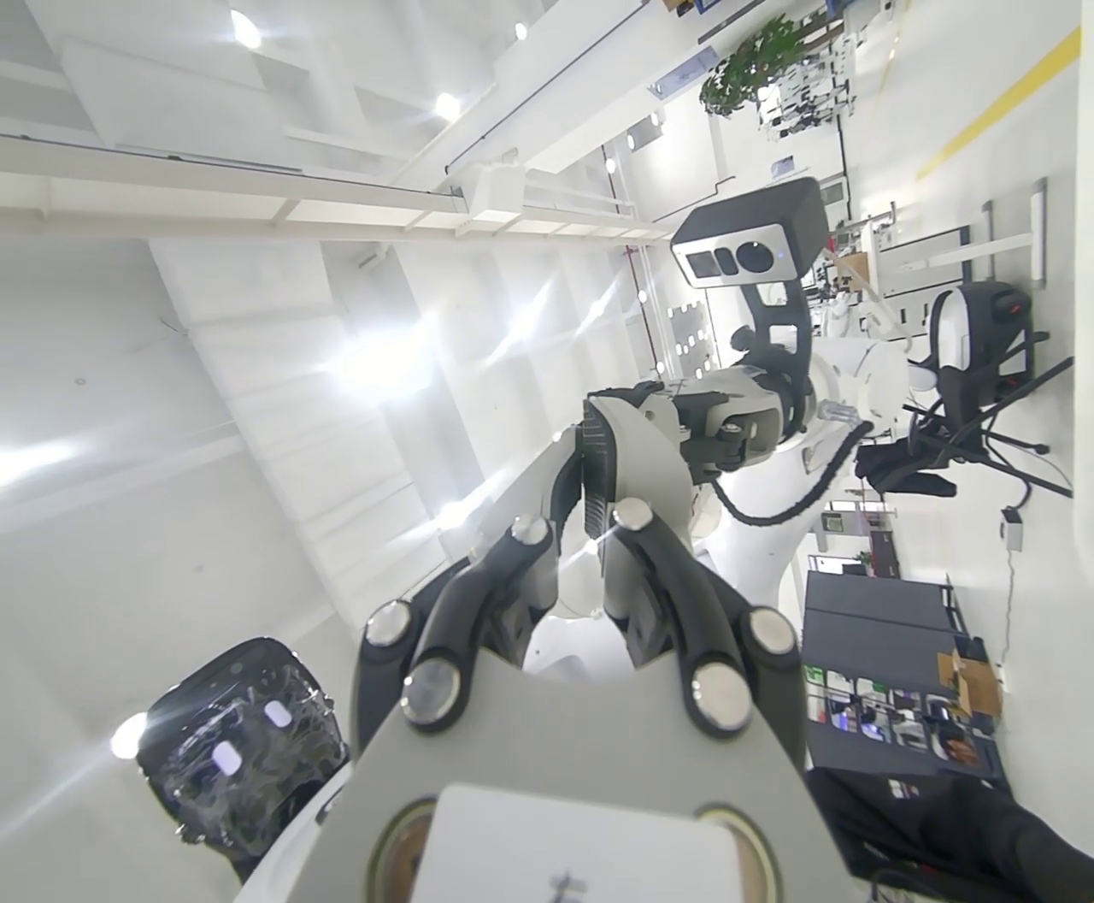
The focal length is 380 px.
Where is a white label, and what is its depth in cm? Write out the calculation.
Position in the image: (496, 845)
Edge pixels: (427, 843), (734, 843)
Size in pixels = 734 - 427 = 307 px
Actual size ≈ 3.7 cm
Depth = focal length · actual size / size in pixels = 380 · 3.7 / 307 = 4.6 cm
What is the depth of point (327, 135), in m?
3.605
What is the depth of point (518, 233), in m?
5.650
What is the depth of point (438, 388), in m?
4.643
